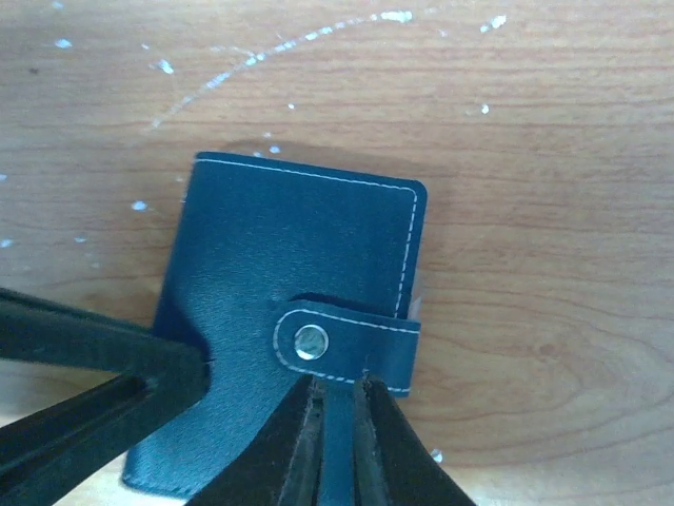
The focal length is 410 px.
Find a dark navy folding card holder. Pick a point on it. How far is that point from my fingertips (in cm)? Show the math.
Where the fingertips would meet: pixel (343, 391), depth ≈ 9.6 cm
Dark navy folding card holder: pixel (289, 250), depth ≈ 12.4 cm
Forward = object depth − fingertip depth = 12.4 − 9.6 = 2.8 cm
Right of the fingertips ≈ -1.6 cm
Down from the fingertips ≈ -3.3 cm
Total distance = √(forward² + right² + down²) = √(2.8² + (-1.6)² + (-3.3)²) = 4.6 cm
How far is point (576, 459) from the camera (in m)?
0.12
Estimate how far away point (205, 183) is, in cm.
13.1
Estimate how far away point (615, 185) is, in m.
0.13
